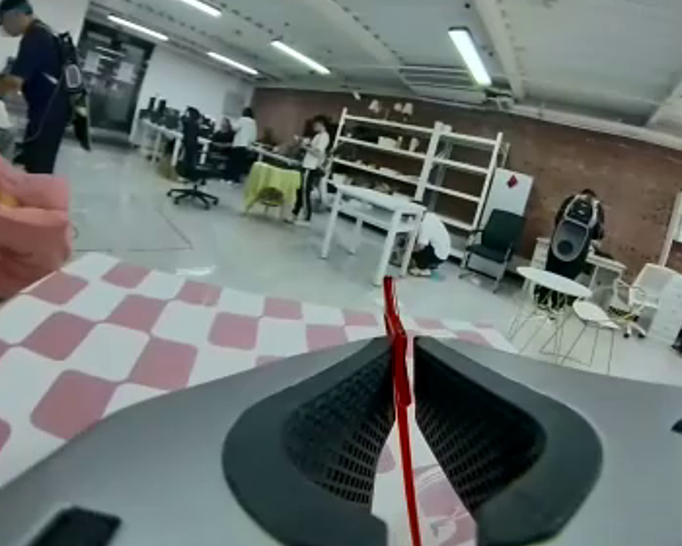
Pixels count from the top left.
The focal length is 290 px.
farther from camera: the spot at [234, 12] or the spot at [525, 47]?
It's the spot at [234, 12].
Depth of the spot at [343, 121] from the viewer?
It's 16.1 ft away.
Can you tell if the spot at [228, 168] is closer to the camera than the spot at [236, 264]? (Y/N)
N
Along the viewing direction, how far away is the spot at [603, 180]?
I'd estimate 9.4 ft.
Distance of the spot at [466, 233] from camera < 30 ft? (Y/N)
Y
